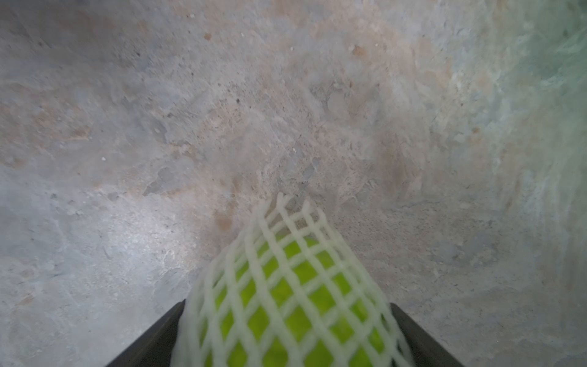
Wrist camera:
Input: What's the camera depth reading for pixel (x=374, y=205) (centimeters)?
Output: 13.4
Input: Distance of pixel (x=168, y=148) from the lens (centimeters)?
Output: 11.6
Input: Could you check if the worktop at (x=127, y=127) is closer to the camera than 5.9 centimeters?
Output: No
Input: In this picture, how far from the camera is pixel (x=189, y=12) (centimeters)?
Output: 11.4
